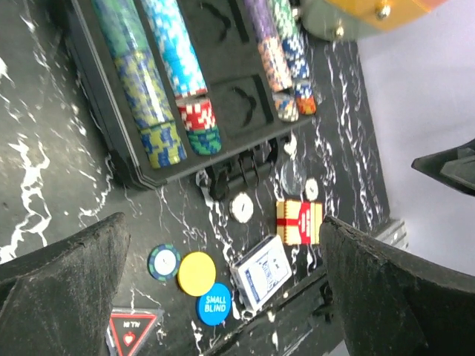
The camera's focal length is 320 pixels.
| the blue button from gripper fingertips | 28.0 centimeters |
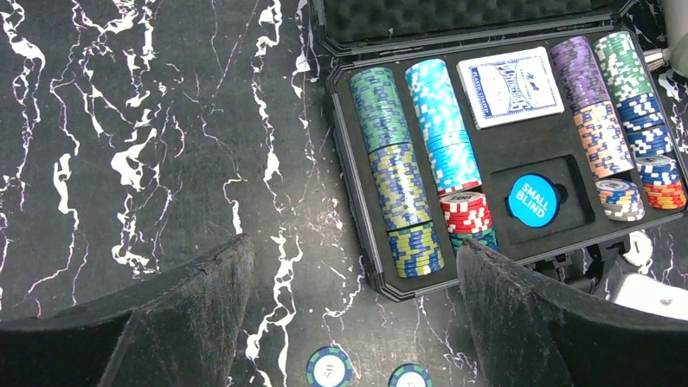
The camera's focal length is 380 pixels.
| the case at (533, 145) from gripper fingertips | 26.1 centimeters |
